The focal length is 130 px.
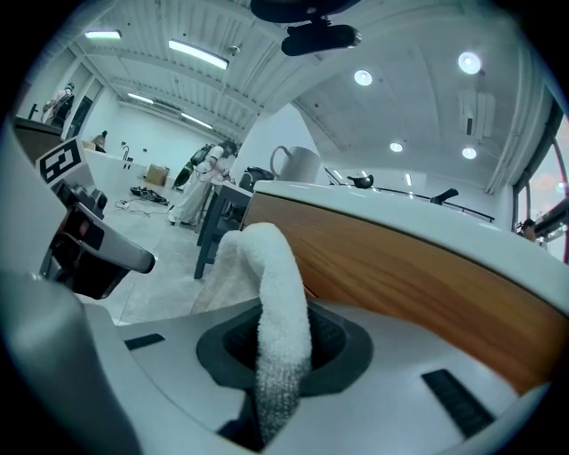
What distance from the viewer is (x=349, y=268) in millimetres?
97

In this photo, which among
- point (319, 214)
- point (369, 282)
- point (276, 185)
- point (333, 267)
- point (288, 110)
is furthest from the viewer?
point (288, 110)

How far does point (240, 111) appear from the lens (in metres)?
3.070

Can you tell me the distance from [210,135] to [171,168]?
6.912 feet

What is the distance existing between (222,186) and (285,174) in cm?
76.2

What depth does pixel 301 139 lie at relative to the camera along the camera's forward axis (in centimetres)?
378.7

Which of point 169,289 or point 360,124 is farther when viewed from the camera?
point 360,124

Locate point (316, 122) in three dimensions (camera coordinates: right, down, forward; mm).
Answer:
(1510, -5665, 5910)

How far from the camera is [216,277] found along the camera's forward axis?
0.125 meters

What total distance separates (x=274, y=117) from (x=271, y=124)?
237 millimetres

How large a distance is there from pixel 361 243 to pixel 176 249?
163.8 centimetres

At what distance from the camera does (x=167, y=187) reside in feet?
13.233

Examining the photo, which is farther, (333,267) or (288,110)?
(288,110)

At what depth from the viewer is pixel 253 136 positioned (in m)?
2.532

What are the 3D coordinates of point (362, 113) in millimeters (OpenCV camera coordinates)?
(3105, -4825, 4105)

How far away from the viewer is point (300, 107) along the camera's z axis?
531.4cm

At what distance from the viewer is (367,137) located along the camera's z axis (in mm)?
5119
